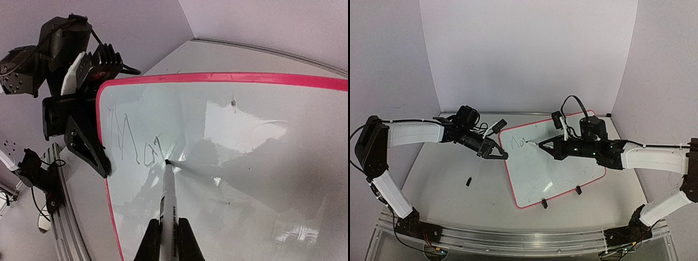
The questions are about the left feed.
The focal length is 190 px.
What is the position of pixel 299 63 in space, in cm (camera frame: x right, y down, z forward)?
(35.2, -18.3, 40.3)

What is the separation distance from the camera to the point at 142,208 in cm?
17.2

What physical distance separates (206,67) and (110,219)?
50.2cm

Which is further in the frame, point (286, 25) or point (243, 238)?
point (286, 25)

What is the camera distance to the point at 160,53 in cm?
75.1

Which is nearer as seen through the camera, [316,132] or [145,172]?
[316,132]

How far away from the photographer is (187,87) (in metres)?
0.115

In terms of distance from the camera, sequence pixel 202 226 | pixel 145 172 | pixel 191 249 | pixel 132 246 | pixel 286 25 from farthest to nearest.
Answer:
1. pixel 286 25
2. pixel 132 246
3. pixel 145 172
4. pixel 202 226
5. pixel 191 249

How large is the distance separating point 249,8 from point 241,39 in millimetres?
145

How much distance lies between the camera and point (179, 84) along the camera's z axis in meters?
0.117

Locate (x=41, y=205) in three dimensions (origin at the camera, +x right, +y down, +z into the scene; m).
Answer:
(-0.410, 0.241, 0.471)

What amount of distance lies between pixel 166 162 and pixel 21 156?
0.467m

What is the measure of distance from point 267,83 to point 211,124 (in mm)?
41

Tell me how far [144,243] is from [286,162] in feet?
0.266

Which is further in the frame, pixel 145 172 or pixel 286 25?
pixel 286 25

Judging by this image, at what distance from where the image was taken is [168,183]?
0.118 meters

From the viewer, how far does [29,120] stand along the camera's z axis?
54.1 cm

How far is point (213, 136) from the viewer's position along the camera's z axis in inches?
4.37

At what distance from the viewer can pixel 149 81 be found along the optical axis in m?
0.133

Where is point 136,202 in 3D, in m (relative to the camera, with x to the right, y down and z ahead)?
(-0.034, 0.071, 0.176)

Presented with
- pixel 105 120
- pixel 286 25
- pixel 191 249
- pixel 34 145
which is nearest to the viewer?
pixel 191 249

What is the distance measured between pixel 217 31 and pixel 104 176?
703 millimetres

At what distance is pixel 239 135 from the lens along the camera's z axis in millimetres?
100
